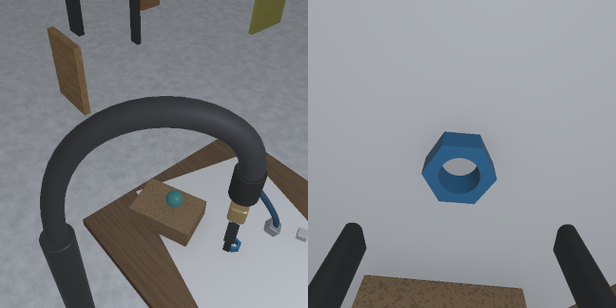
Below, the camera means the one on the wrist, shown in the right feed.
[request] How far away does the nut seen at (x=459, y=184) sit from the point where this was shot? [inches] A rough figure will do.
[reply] 5 in
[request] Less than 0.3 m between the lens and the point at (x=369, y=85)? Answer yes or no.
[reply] yes
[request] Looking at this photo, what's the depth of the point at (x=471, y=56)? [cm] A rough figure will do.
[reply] 11 cm
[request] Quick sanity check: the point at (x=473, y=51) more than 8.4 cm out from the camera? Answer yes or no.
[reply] yes
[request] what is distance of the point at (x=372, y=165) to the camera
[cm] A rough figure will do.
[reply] 13 cm
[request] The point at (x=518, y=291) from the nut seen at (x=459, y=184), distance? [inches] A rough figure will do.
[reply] 4 in
